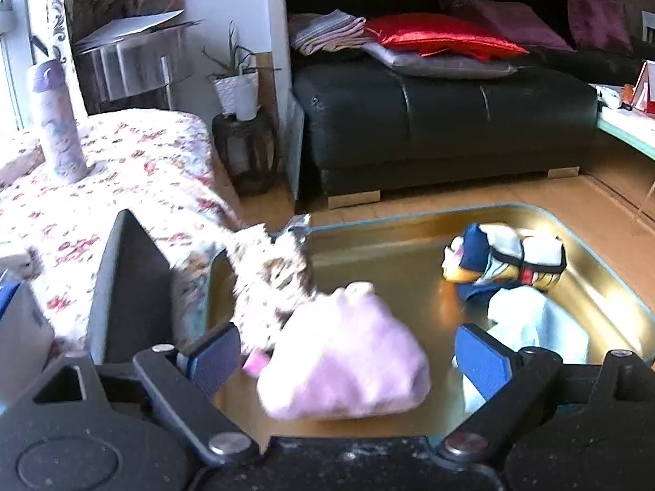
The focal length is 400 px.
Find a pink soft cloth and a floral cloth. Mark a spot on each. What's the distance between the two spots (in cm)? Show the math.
Pink soft cloth: at (345, 357), depth ≈ 18.6 cm
Floral cloth: at (150, 160), depth ≈ 50.2 cm
Gap in the image plane ≈ 31.5 cm
Depth gap = 50.2 − 18.6 = 31.6 cm
Distance = √(gap in the image plane² + depth gap²) = √(31.5² + 31.6²) = 44.6 cm
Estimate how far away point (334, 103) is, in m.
0.954
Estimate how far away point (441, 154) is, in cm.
107.9
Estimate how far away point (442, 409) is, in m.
0.211
